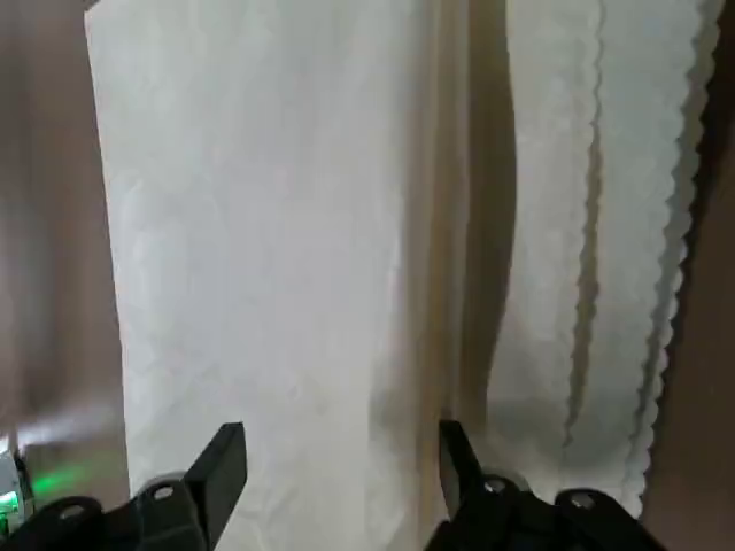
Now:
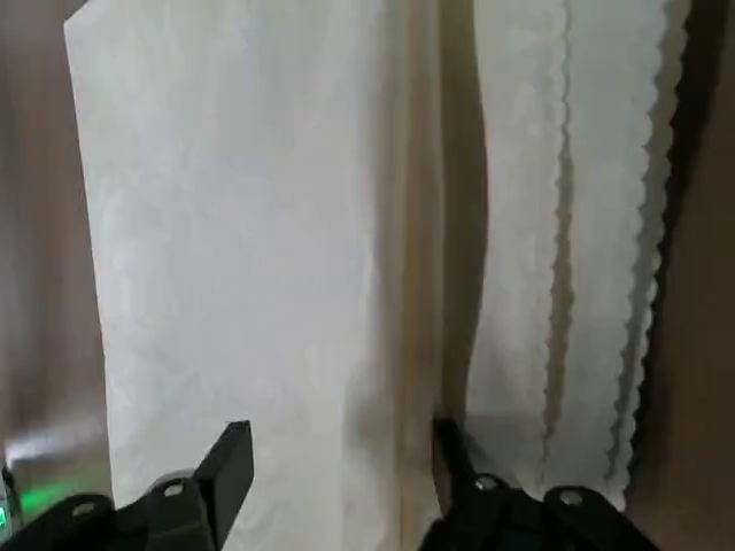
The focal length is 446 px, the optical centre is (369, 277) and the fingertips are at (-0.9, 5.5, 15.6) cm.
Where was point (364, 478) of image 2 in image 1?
[384, 466]
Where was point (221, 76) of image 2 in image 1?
[244, 71]
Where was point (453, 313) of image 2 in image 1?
[477, 304]
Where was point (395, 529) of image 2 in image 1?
[414, 516]
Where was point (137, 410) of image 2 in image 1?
[153, 400]
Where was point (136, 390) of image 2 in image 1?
[152, 381]
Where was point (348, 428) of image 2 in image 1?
[373, 415]
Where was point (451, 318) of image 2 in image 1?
[475, 309]
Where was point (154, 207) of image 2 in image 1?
[173, 197]
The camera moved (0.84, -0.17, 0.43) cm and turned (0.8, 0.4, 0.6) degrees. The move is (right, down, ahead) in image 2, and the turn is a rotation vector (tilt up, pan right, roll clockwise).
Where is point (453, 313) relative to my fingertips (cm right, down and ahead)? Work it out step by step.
In image 1: (477, 304)
Lens distortion: small
With the camera's turn undone = (477, 304) rotated by (-0.8, -0.4, -0.6) degrees = (474, 309)
Shift in x = 474 − 453 = 21 px
Pixels from centre = 474 − 369 = 105 px
Depth = (focal length × move right − pixels from centre × move ahead) / shift = (446 × 0.84 − 105 × 0.43) / 21 = (374.64 − 45.15) / 21 = 329.49 / 21 = 15.7 cm
Right of the camera = (x − centre x) × depth / focal length = (453 − 369) × 15.7 / 446 = 3.0 cm
Down from the camera = (y − centre y) × depth / focal length = (313 − 277) × 15.7 / 446 = 1.3 cm
Offset = (right, down, depth) − fingertips = (3.0, 1.3, 15.7) − (-0.9, 5.5, 15.6) = (3.9, -4.2, 0.1) cm
If I closed now, would that point be between the fingertips? no
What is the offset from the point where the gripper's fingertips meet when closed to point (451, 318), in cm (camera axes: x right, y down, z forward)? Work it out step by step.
In image 1: (475, 309)
Lens distortion: small
With the camera's turn undone = (475, 309) rotated by (-0.8, -0.4, -0.6) degrees = (472, 314)
Shift in x = 472 − 451 = 21 px
Pixels from centre = 472 − 369 = 103 px
Depth = (focal length × move right − pixels from centre × move ahead) / shift = (446 × 0.84 − 103 × 0.43) / 21 = (374.64 − 44.29) / 21 = 330.35 / 21 = 15.7 cm
Right of the camera = (x − centre x) × depth / focal length = (451 − 369) × 15.7 / 446 = 2.9 cm
Down from the camera = (y − centre y) × depth / focal length = (318 − 277) × 15.7 / 446 = 1.4 cm
Offset = (right, down, depth) − fingertips = (2.9, 1.4, 15.7) − (-0.9, 5.5, 15.6) = (3.8, -4.1, 0.1) cm
If I closed now, would that point be between the fingertips? no
